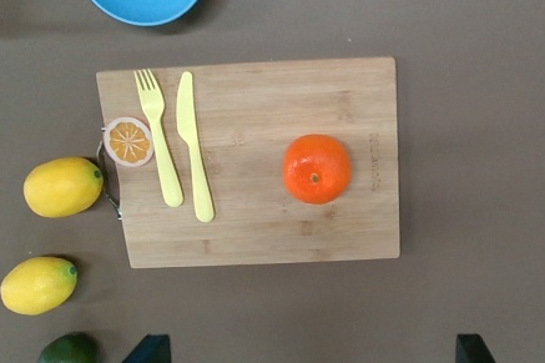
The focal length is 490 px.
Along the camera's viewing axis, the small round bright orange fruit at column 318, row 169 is 49.7 centimetres out.
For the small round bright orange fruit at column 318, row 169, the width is 7.1 centimetres.
